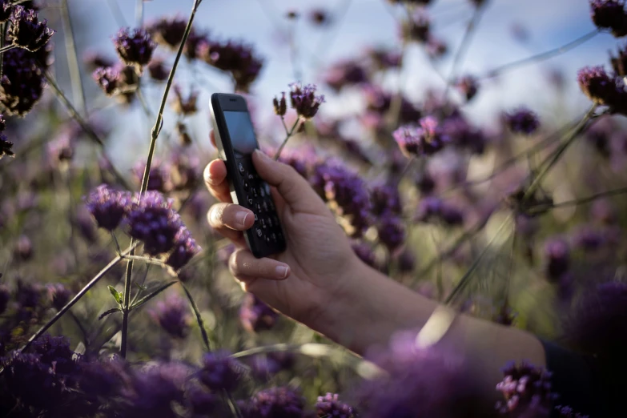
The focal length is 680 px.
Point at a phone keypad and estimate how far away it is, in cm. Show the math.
Location: (260, 207)
Opposite edges: (243, 158), (275, 248)
Span in pixels = sqrt((275 - 243)^2 + (248 - 158)^2) = 96 px
True span ≈ 6.3 cm
Depth = focal length * true span / span in pixels = 680 * 6.3 / 96 = 44.6 cm
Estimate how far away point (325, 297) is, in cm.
47.1
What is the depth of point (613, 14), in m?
0.45
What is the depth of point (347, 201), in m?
0.50
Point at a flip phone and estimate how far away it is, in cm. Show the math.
Location: (245, 173)
Opposite edges: (221, 93), (271, 253)
Span in pixels = sqrt((271 - 221)^2 + (253 - 93)^2) = 168 px
True span ≈ 10.9 cm
Depth = focal length * true span / span in pixels = 680 * 10.9 / 168 = 44.1 cm
